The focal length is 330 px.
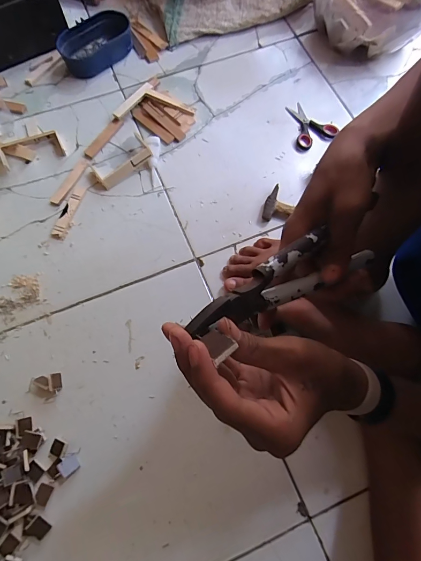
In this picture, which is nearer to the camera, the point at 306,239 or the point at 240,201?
the point at 306,239

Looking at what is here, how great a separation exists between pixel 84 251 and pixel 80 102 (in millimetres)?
321

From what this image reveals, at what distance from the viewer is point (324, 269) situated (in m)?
0.28

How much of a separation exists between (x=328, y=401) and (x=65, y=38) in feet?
2.60

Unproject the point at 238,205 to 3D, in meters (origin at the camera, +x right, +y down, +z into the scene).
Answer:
(0.049, -0.133, 0.583)

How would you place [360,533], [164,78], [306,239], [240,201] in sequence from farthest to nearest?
[164,78], [240,201], [360,533], [306,239]

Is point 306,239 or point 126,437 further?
point 126,437

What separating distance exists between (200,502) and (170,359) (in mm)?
191

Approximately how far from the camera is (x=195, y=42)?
696 mm

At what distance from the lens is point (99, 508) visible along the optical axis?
425mm

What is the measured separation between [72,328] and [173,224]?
236mm

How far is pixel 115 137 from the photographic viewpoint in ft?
2.06

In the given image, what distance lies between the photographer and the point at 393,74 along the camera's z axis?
0.68 meters

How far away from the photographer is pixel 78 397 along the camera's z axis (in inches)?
18.60

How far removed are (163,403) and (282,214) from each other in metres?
0.36

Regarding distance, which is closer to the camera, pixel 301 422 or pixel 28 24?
pixel 301 422

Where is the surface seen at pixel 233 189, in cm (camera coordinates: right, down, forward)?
(4.1, -16.5, 59.7)

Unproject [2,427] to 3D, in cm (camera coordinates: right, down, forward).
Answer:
(-28.0, 19.8, 44.3)

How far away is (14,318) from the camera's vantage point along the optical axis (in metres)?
0.51

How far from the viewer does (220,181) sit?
601 mm

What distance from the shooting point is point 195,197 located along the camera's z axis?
23.14 inches

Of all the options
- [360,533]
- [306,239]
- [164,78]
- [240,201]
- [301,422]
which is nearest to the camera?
[301,422]

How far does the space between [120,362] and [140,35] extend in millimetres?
675
